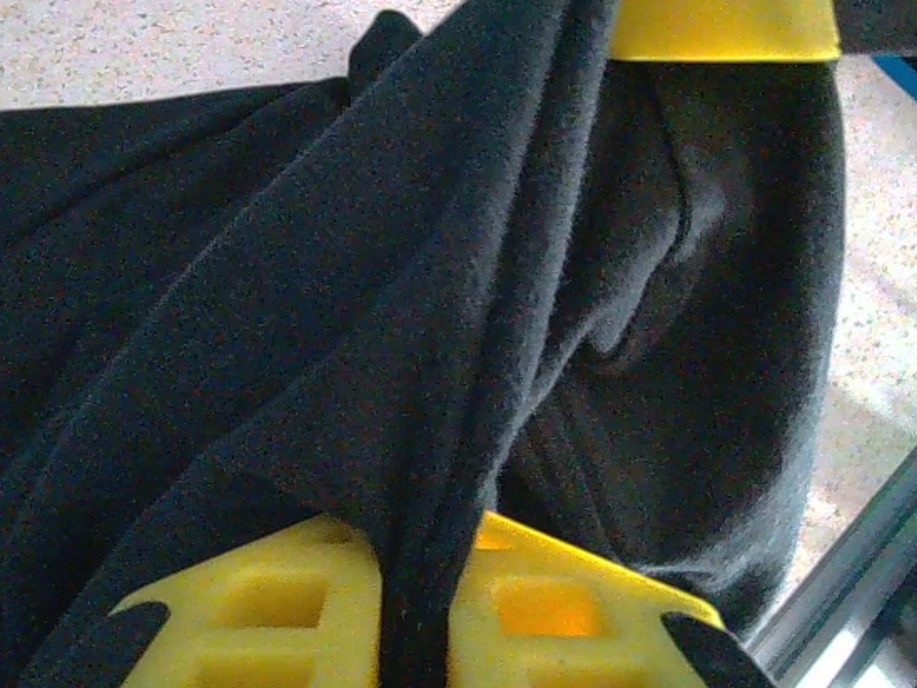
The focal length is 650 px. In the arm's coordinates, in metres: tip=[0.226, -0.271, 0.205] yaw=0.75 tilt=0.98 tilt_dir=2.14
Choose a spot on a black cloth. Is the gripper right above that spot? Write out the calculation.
Black cloth: pixel (131, 294)
Where the gripper would land: (412, 541)
Error right in the image ~ -0.081 m
Error up in the image ~ 0.118 m
Image right, in the arm's axes = (cos(yaw), sin(yaw)) = (cos(0.75), sin(0.75)) = (0.732, 0.682)
Image up, in the arm's axes = (-sin(yaw), cos(yaw)) = (-0.682, 0.732)
Move = error right * image right + error up * image up = -0.081 * (0.732, 0.682) + 0.118 * (-0.682, 0.732) = (-0.140, 0.031) m
Goal = tip + move = (0.226, -0.271) + (-0.140, 0.031) = (0.086, -0.240) m
Distance to move = sqrt((-0.140)**2 + 0.031**2) = 0.143 m
Lined up (within 0.02 m)? 0.143 >= 0.02, so no
